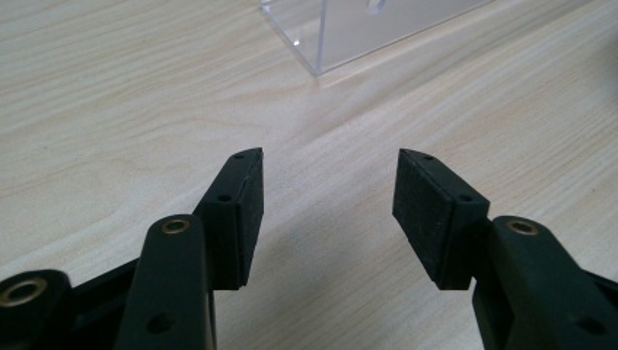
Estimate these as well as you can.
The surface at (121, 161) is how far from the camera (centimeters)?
roughly 13.6cm
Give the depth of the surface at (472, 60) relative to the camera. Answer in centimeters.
roughly 17.5cm
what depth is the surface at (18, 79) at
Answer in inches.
roughly 6.0in
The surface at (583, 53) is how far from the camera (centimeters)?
roughly 18.1cm
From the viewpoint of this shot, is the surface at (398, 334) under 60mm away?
no
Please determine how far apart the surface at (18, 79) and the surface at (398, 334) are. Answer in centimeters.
roughly 20.5cm
